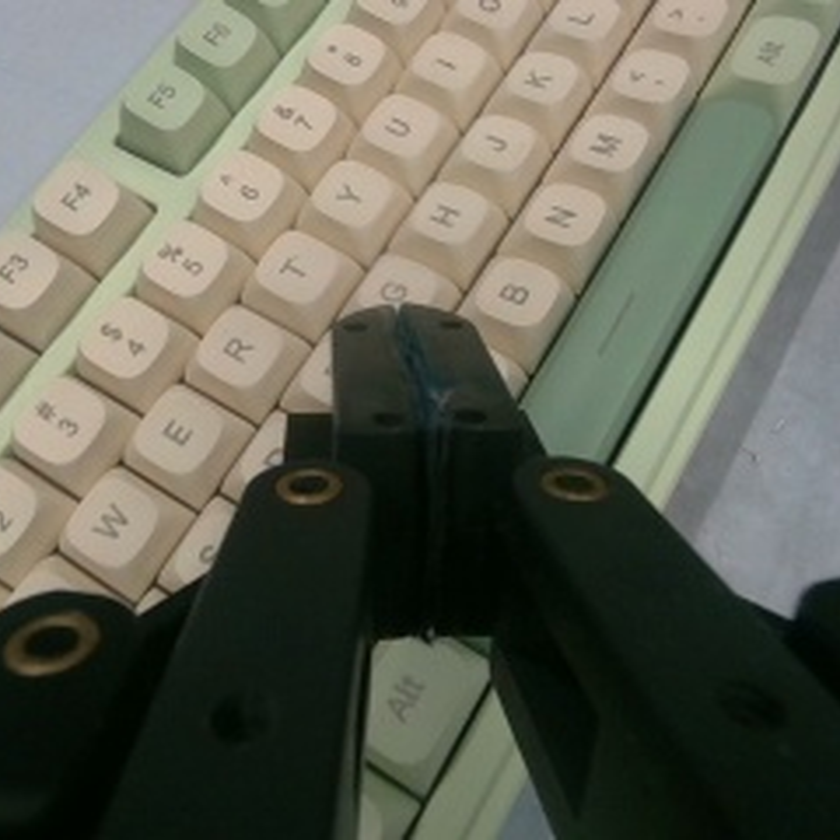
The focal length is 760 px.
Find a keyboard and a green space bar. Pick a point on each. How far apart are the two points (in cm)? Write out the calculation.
Keyboard: pixel (540, 166), depth ≈ 15.0 cm
Green space bar: pixel (589, 383), depth ≈ 12.8 cm
Difference across the image ≈ 4.4 cm
Depth difference = 15.0 − 12.8 = 2.2 cm
Distance = √(difference across the image² + depth difference²) = √(4.4² + 2.2²) = 4.9 cm
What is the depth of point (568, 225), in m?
0.139
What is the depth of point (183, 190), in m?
0.157
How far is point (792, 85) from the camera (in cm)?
14.7
